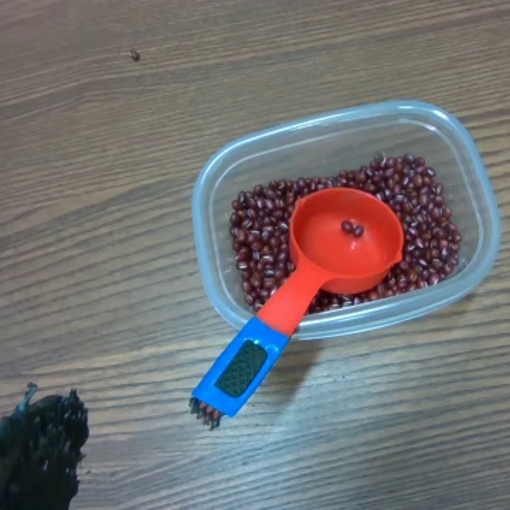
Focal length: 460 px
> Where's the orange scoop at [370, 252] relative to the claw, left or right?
right
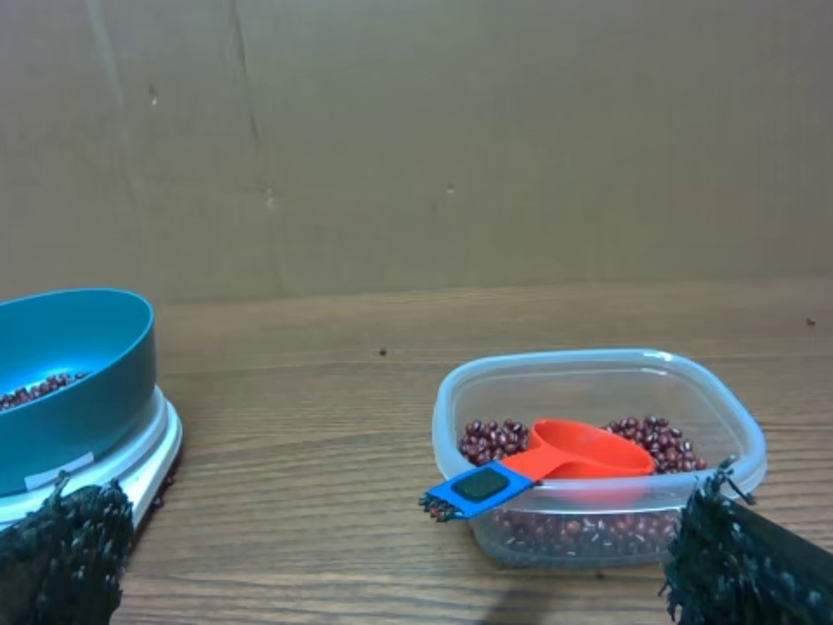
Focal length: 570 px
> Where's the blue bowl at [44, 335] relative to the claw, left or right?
left
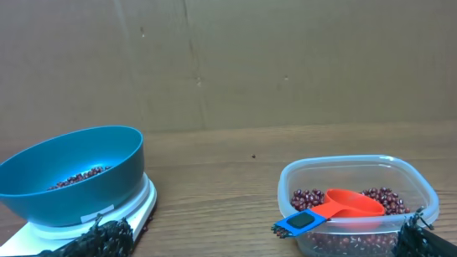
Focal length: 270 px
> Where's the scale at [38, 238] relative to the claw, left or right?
left
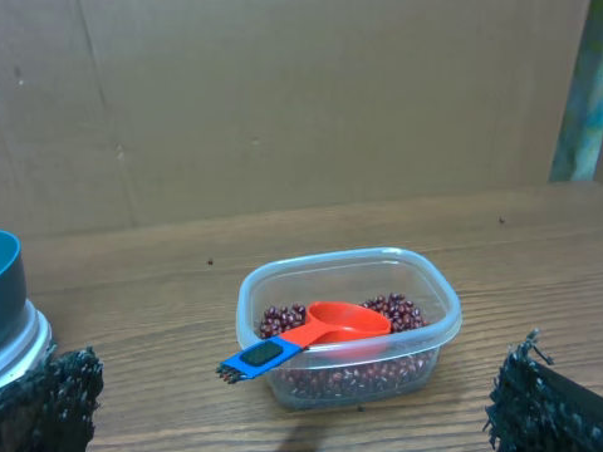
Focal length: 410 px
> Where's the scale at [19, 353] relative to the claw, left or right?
left
